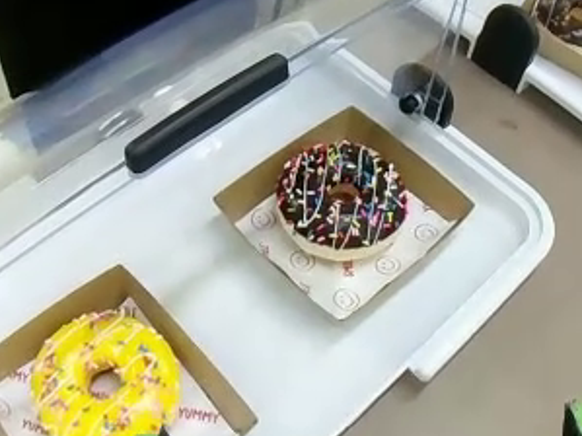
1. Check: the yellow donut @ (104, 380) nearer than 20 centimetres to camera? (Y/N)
N
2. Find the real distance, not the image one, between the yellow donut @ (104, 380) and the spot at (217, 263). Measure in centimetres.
about 11.6 centimetres
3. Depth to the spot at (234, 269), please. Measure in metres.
about 0.494 metres
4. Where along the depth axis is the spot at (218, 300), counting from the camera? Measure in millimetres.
about 481 millimetres
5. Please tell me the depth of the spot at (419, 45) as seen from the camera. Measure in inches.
about 21.3 inches
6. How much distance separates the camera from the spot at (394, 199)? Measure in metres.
about 0.489 metres
